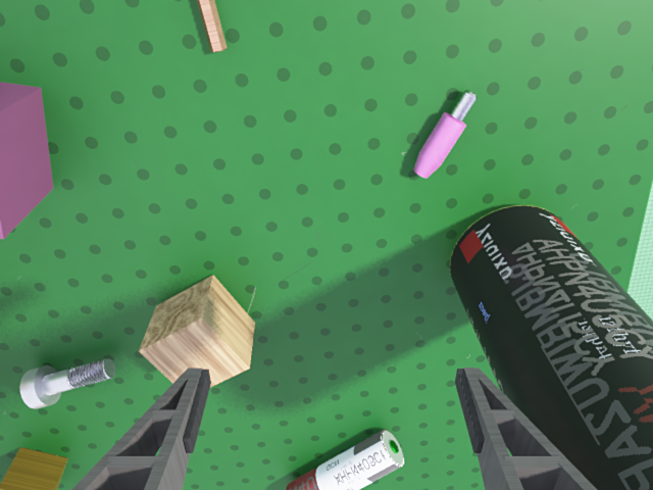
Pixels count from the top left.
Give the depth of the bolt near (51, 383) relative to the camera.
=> Approx. 24.2 cm
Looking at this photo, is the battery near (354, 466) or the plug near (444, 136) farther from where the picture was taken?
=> The battery
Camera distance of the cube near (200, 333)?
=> Approx. 20.5 cm
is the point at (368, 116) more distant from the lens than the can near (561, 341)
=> Yes
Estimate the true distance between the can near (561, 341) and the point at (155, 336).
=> Approx. 15.3 cm
